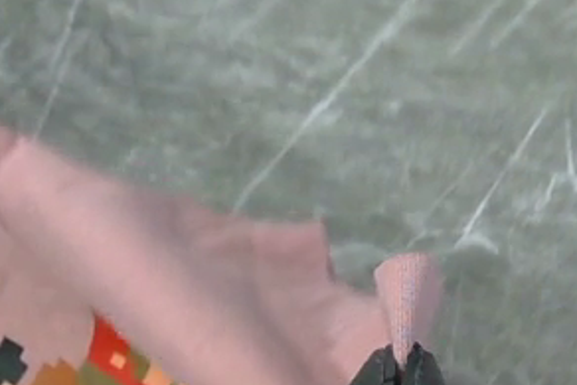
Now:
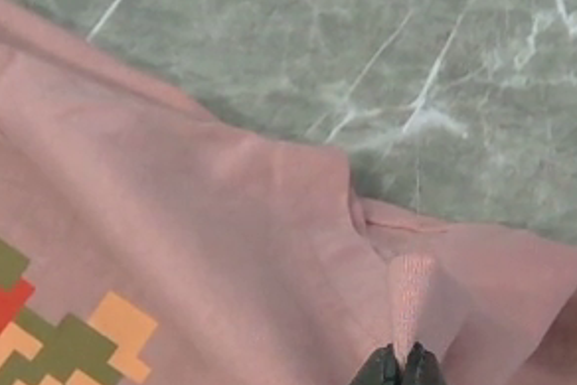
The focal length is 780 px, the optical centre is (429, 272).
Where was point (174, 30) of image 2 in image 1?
[316, 172]
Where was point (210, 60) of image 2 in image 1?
[336, 192]
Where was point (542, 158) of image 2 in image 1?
[547, 271]
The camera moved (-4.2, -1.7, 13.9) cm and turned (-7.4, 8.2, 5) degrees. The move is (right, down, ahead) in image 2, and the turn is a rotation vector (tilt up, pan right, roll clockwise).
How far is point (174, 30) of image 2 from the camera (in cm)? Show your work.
Match in image 1: (316, 172)
Lens distortion: small
Corrected for the turn = (316, 172) rotated by (7.4, -8.2, -5) degrees = (181, 78)
Shift in y = 78 − 30 = 48 px
Pixels from centre = 78 − 272 = -194 px
Depth = (focal length × move down − pixels from centre × move ahead) / shift = (780 × (-1.7) − (-194) × 13.9) / 48 = (-1326 − (-2696.6)) / 48 = 1370.6 / 48 = 28.6 cm
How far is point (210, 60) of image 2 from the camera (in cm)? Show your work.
Match in image 1: (336, 192)
Lens distortion: small
Corrected for the turn = (336, 192) rotated by (7.4, -8.2, -5) degrees = (205, 98)
Shift in y = 98 − 60 = 38 px
Pixels from centre = 98 − 272 = -174 px
Depth = (focal length × move down − pixels from centre × move ahead) / shift = (780 × (-1.7) − (-174) × 13.9) / 38 = (-1326 − (-2418.6)) / 38 = 1092.6 / 38 = 28.8 cm
